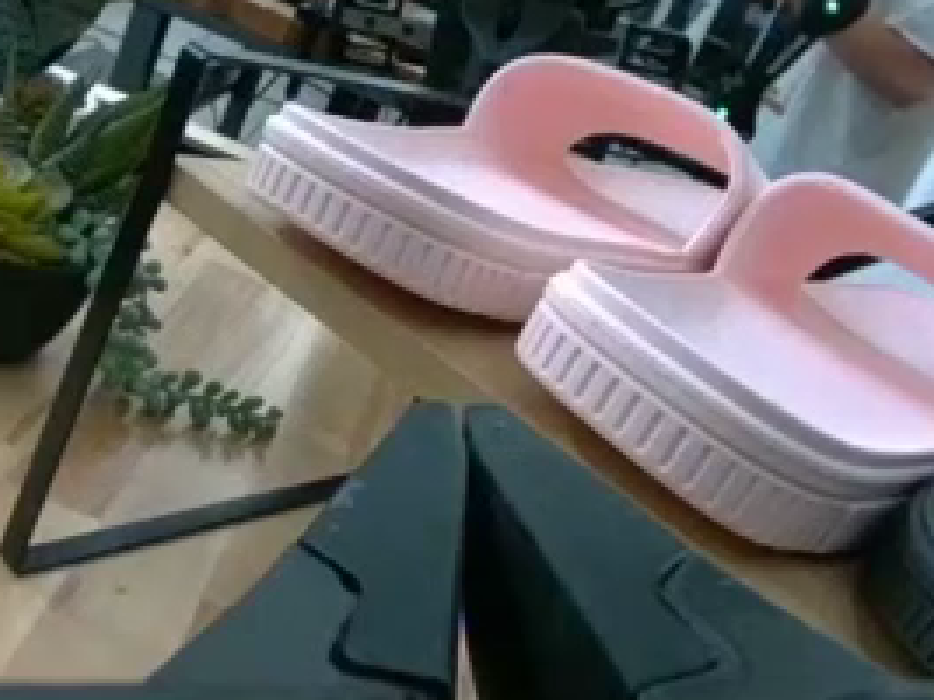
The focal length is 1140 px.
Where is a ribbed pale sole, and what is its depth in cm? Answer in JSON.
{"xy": [799, 519], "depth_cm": 22.3}
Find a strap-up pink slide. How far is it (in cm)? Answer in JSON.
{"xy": [463, 204], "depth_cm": 27.7}
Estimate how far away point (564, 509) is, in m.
0.082
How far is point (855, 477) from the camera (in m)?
0.225
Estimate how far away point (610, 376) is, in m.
0.229
